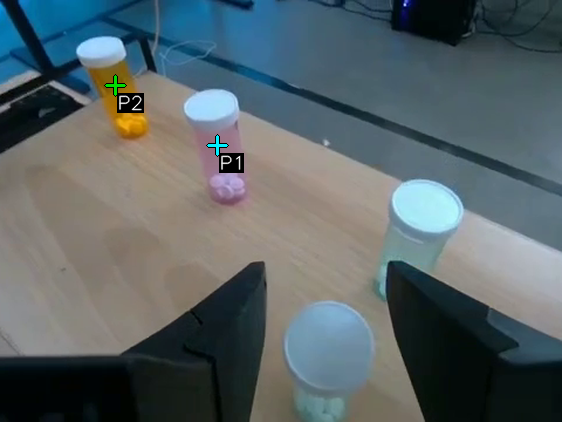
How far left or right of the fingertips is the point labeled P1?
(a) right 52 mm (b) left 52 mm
b
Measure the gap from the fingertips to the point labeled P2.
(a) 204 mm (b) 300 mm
a
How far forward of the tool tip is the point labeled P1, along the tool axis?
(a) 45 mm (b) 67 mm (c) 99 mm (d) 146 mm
c
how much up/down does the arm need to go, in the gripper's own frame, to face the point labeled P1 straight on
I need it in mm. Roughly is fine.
Up 18 mm
